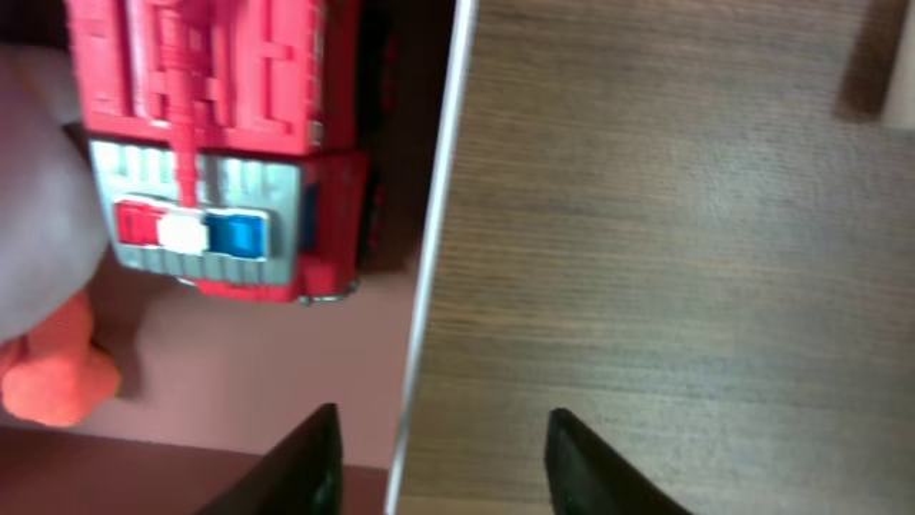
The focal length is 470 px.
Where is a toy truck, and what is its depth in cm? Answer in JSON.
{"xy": [226, 83], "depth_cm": 8.7}
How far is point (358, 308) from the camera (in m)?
0.177
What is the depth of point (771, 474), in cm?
20.9
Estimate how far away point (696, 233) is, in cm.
17.3
